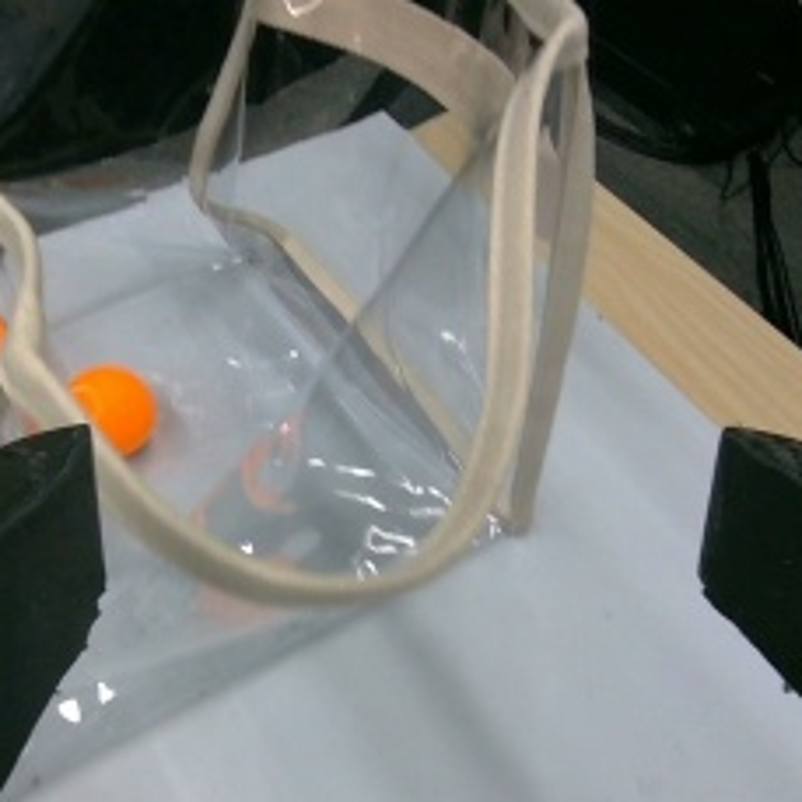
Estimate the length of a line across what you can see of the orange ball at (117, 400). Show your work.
True size ≈ 3.8 cm
Edge pixels: (88, 371), (150, 433)
Size in the image = √((150 − 88)² + (433 − 371)²) = 88 px
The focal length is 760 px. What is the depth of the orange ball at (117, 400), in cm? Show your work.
Depth = focal length × true size / size in the image = 760 × 3.8 / 88 = 32.8 cm
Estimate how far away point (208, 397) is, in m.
0.36
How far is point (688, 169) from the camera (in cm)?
145.1
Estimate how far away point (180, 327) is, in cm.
38.6
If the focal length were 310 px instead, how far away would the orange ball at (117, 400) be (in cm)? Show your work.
Depth = focal length × true size / size in the image = 310 × 3.8 / 88 = 13.4 cm
